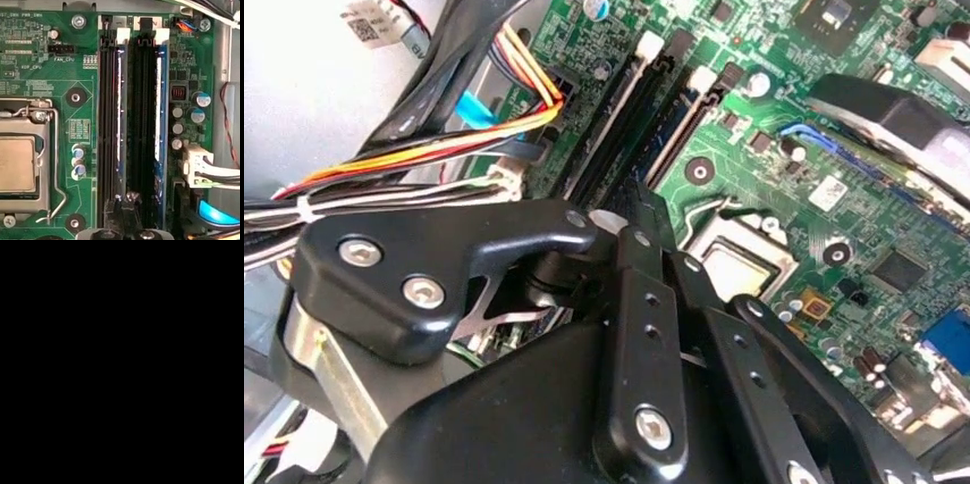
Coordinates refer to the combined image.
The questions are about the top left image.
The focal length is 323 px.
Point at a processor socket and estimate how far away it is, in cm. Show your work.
Location: (8, 164)
Opposite edges: (6, 136), (7, 192)
Span in pixels = sqrt((7 - 6)^2 + (192 - 136)^2) = 56 px
Physical span: about 3.2 cm
Distance from the camera = focal length * physical span / span in pixels = 323 * 3.2 / 56 = 18.5 cm
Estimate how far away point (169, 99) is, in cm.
18.2
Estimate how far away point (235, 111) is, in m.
0.206
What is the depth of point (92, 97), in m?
0.187
